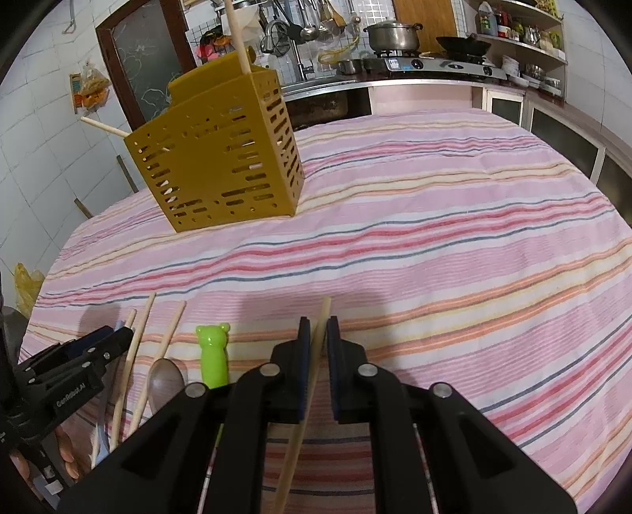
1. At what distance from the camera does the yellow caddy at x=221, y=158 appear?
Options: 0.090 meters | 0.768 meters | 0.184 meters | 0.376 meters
0.184 meters
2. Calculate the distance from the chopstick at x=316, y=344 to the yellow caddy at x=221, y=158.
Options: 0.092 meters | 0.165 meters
0.165 meters
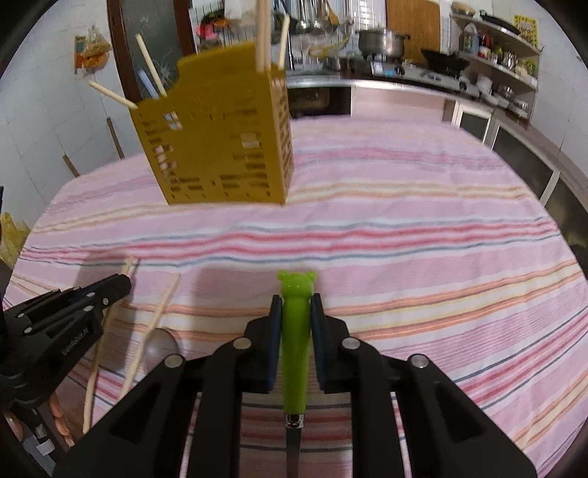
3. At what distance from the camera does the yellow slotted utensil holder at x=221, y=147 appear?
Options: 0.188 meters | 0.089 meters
0.188 meters
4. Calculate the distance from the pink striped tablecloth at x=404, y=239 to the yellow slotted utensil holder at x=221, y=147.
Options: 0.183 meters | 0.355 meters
0.183 meters
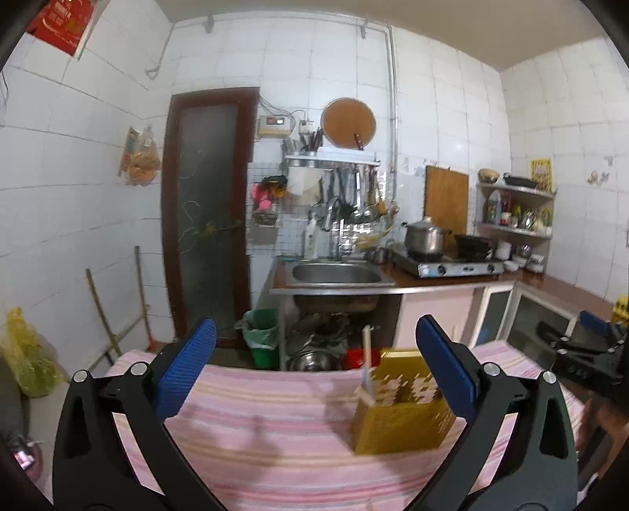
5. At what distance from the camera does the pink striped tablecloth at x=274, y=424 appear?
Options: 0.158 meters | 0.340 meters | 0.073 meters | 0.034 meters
0.340 meters
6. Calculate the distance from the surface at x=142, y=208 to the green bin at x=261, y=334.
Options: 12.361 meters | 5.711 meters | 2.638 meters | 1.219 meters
1.219 meters
